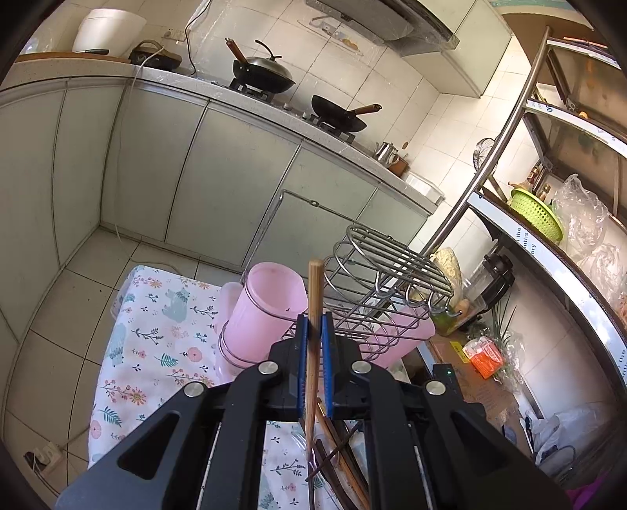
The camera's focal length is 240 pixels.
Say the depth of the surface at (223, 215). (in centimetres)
95.4cm.
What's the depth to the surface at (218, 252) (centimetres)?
106.0cm.
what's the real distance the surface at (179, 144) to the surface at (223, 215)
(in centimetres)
35.6cm.
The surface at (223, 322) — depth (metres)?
0.318m.
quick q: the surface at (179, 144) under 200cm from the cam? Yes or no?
Yes.
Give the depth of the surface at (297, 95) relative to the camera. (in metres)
1.163m.
